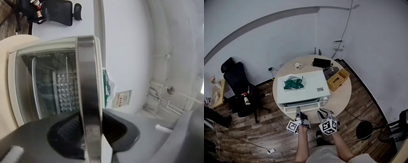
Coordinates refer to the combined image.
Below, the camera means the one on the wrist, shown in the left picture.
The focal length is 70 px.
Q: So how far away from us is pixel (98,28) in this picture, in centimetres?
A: 104 centimetres or so.
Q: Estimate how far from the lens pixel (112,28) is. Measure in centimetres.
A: Pixel (112,28) sits about 102 centimetres away.
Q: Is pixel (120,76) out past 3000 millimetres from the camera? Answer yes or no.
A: No.
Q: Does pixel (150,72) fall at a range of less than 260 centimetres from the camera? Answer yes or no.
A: Yes.
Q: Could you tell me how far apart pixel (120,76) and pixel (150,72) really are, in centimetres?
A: I'd say 114 centimetres.
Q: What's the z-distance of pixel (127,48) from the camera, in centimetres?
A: Looks like 125 centimetres.
